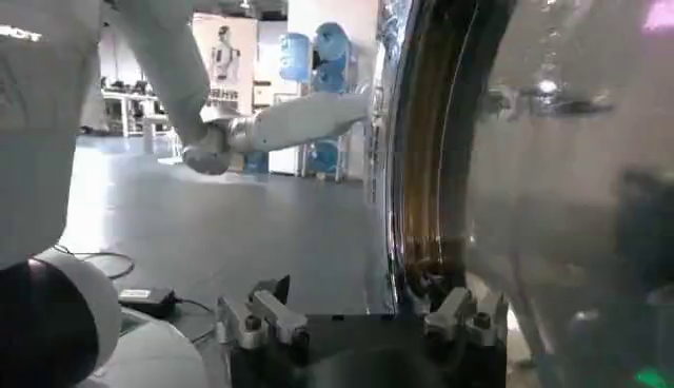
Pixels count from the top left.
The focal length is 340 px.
[request] How far is the surface at (360,62) from me, looking through this camera? Roughly is fine.
[reply] About 10 feet.
[request] The surface at (329,37): more than 20 feet from the lens or not? Yes or no?
[reply] No.
[request] Taking the surface at (306,344) as the closer one, how much farther is the surface at (294,72)? Roughly is fine.
[reply] About 10 feet.
[request] How far off is the surface at (351,16) from whoever took this picture? Roughly is fine.
[reply] About 10 feet.
[request] Find the distance between the surface at (329,37) and the surface at (275,346). Roughly is fine.
[reply] About 10 feet.
